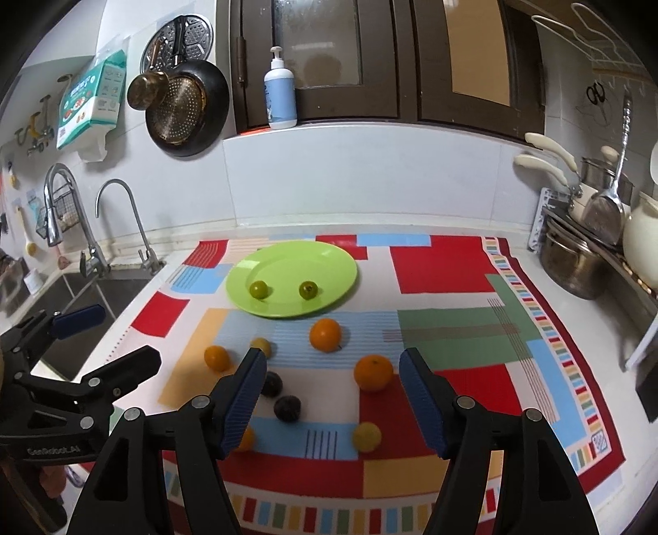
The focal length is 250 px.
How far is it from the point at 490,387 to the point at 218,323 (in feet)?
1.23

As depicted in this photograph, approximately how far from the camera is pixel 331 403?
242 millimetres

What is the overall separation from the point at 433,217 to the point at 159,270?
651 millimetres

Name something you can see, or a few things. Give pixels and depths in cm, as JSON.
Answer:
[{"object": "table", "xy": [531, 255], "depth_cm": 47.1}]

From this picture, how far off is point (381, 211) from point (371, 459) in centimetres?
45.2

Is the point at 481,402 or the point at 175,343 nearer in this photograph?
the point at 481,402

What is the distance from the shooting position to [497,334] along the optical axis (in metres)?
0.30

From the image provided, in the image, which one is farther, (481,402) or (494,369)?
(494,369)

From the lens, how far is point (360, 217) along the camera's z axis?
51.6 centimetres

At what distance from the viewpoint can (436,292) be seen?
38.1 centimetres

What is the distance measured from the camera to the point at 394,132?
41.0 cm

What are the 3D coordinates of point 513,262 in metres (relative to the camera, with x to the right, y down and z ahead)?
(0.383, -0.044, 0.439)

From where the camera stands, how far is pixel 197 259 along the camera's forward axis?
0.50 meters

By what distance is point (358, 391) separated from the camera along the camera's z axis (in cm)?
25.1

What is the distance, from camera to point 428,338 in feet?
1.00

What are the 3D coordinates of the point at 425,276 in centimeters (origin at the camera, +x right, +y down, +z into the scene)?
(16.1, -1.1, 41.9)

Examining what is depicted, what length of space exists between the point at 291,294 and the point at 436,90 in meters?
0.52
